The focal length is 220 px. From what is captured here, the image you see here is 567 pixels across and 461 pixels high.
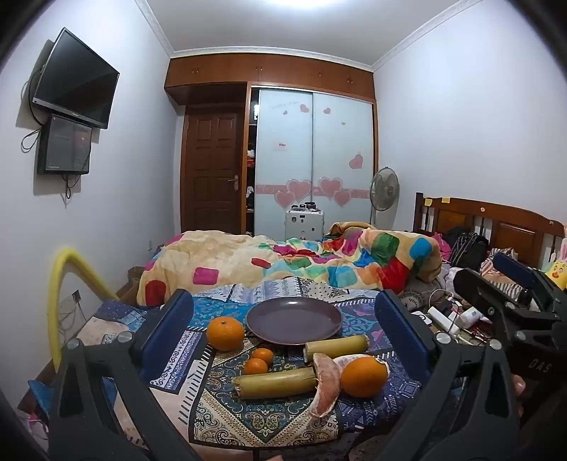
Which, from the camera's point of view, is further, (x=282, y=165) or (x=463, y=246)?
(x=282, y=165)

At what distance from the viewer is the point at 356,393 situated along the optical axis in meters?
0.210

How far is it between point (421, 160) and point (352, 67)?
1.563 m

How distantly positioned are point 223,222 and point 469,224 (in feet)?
8.953

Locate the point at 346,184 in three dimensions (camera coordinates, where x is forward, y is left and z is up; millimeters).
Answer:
(2376, -705, 501)

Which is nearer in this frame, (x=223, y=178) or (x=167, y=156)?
(x=167, y=156)

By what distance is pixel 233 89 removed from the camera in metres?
2.173

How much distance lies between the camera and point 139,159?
1658mm

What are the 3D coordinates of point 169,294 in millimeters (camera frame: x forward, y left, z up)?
(700, 424, -242)

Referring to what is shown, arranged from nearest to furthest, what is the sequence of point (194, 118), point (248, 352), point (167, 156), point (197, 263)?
point (248, 352) → point (197, 263) → point (167, 156) → point (194, 118)

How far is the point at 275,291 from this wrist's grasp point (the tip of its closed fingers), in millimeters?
558

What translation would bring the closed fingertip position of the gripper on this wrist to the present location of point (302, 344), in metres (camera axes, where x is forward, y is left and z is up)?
(0.195, -0.030, -0.158)

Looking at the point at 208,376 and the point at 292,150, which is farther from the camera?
the point at 292,150

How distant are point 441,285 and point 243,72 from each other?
264.7 cm

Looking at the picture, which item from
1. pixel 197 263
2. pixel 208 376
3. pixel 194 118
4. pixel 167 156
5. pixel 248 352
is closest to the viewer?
pixel 208 376

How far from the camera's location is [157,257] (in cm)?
81.6

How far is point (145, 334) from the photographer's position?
0.066m

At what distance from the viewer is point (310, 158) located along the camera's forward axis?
2294 millimetres

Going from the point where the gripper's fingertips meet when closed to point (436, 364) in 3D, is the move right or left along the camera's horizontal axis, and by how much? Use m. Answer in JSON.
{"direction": "right", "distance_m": 0.052}

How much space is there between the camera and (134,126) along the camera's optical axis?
1.444m

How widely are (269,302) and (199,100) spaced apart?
292.2 centimetres

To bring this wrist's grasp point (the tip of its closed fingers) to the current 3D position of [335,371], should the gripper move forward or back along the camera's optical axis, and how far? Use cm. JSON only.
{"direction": "forward", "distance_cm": 11.4}

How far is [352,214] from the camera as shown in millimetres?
2423

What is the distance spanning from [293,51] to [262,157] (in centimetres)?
142.8

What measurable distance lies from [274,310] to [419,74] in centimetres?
228.5

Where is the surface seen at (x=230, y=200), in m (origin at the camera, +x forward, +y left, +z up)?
(2.818, 0.719, 0.368)

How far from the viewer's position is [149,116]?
67.26 inches
